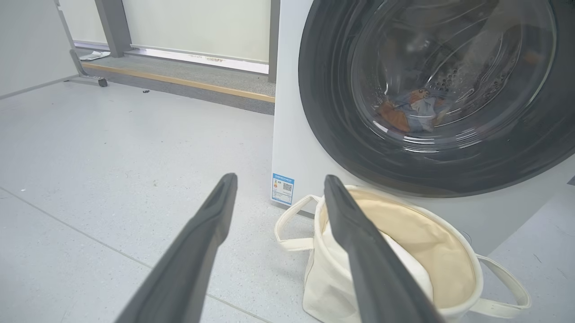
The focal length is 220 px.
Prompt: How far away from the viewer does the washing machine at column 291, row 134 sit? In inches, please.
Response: roughly 21.9 inches

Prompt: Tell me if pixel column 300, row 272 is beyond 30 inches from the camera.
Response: no

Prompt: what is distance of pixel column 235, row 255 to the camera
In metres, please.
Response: roughly 0.606 metres

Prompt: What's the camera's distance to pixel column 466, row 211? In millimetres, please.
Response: roughly 496 millimetres

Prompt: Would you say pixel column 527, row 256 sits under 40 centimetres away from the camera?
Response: no

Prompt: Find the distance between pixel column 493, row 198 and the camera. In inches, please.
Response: roughly 17.9 inches

